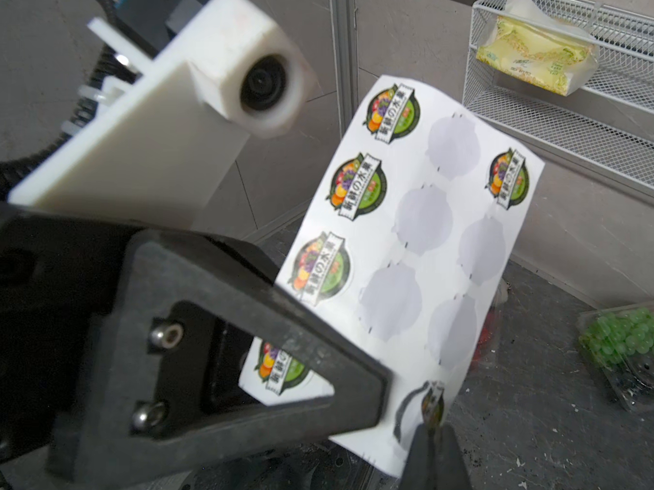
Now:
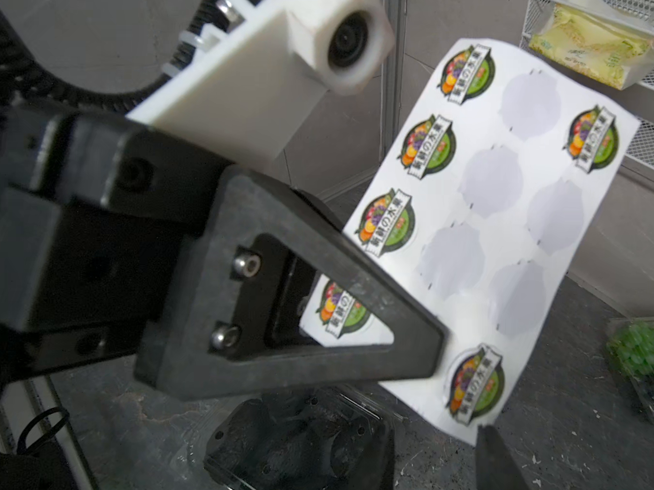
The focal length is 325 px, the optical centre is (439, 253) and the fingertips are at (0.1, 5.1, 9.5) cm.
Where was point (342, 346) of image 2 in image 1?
[284, 404]
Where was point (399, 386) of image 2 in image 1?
[347, 438]
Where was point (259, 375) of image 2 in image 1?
[191, 451]
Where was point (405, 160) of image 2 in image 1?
[334, 201]
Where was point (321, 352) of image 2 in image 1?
[259, 414]
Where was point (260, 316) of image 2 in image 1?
[192, 383]
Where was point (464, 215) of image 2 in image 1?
[400, 254]
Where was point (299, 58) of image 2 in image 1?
[210, 107]
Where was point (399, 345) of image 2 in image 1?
[340, 398]
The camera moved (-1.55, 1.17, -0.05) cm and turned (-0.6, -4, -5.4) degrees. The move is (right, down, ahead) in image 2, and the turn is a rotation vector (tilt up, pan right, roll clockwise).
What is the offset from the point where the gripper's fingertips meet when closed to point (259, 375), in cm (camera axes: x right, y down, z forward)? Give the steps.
In image 1: (191, 451)
Lens distortion: small
Corrected for the turn = (191, 451) rotated by (0.6, 4, 5.4) degrees = (210, 415)
Parallax in x = 210 - 259 = -49 px
Pixels from centre = 210 - 439 = -229 px
Depth = (focal length · move right - pixels from centre · move ahead) / parallax = (325 · (-1.55) - (-229) · (-0.05)) / (-49) = (-503.75 - 11.45) / (-49) = -515.2 / (-49) = 10.5 cm
Right of the camera ≈ -5.8 cm
Down from the camera ≈ 3.7 cm
Offset = (right, down, depth) - fingertips = (-5.8, 3.7, 10.5) - (0.1, 5.1, 9.5) = (-5.9, -1.4, 1.0) cm
Between the fingers? no
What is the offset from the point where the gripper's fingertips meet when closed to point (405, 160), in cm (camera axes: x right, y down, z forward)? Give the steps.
In image 1: (334, 201)
Lens distortion: small
Corrected for the turn = (334, 201) rotated by (0.6, 4, 5.4) degrees = (364, 190)
Parallax in x = 364 - 405 = -41 px
Pixels from centre = 364 - 439 = -75 px
Depth = (focal length · move right - pixels from centre · move ahead) / parallax = (325 · (-1.55) - (-75) · (-0.05)) / (-41) = (-503.75 - 3.75) / (-41) = -507.5 / (-41) = 12.4 cm
Right of the camera ≈ -1.3 cm
Down from the camera ≈ -3.3 cm
Offset = (right, down, depth) - fingertips = (-1.3, -3.3, 12.4) - (0.1, 5.1, 9.5) = (-1.4, -8.4, 2.9) cm
Between the fingers? no
